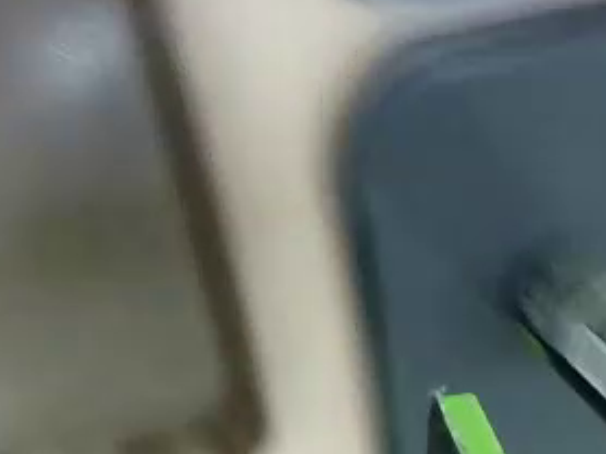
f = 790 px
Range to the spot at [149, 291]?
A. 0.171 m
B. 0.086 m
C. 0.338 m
C
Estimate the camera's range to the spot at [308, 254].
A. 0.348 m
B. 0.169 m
A
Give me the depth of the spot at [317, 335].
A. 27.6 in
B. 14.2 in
B
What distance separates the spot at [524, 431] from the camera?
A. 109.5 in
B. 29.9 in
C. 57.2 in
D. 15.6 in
D
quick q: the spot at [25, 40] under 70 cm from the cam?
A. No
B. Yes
B
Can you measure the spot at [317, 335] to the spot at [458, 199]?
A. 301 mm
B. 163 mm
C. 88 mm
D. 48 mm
C
